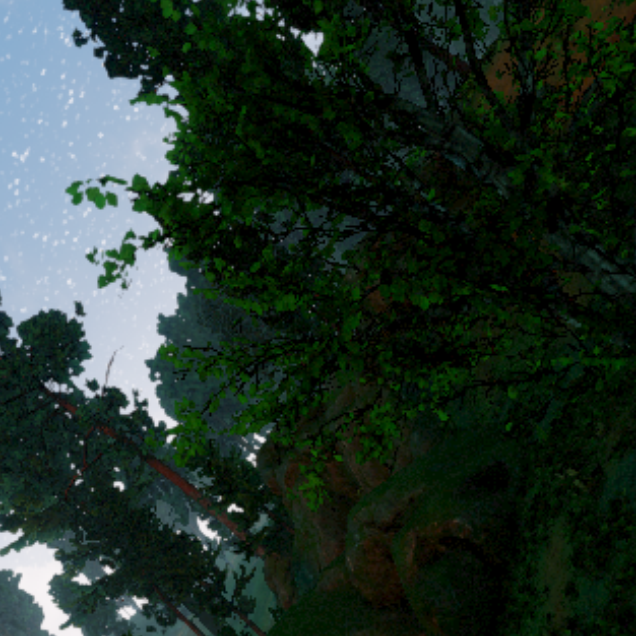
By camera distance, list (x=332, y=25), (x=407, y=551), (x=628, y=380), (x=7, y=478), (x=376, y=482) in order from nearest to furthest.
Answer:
(x=332, y=25) → (x=628, y=380) → (x=407, y=551) → (x=376, y=482) → (x=7, y=478)

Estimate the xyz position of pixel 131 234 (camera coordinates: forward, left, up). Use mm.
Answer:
(7076, 2053, 858)

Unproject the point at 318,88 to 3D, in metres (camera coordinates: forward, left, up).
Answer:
(6.30, 0.06, 1.96)

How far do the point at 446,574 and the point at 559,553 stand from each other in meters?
3.91

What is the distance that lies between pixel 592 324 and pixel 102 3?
211 ft

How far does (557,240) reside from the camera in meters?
7.03

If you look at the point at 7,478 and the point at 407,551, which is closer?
the point at 407,551

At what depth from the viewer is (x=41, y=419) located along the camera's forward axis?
6931cm

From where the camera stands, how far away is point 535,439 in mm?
19325

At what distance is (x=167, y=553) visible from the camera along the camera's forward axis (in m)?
60.9

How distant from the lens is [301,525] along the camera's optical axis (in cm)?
3428

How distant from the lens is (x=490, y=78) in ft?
83.8

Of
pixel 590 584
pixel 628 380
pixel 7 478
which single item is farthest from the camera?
pixel 7 478

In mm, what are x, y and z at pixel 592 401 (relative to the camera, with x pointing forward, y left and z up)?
(16978, -6567, -2223)

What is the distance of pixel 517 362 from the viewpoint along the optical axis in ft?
75.5

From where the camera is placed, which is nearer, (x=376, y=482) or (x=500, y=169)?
(x=500, y=169)

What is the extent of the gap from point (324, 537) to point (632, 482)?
2148cm

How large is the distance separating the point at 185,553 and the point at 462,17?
65.3 metres

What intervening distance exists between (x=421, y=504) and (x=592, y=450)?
6.70 meters

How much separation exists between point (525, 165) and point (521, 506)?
15.6 m

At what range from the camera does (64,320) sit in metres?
67.0

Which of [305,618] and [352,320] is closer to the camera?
[352,320]

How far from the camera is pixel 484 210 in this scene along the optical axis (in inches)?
352
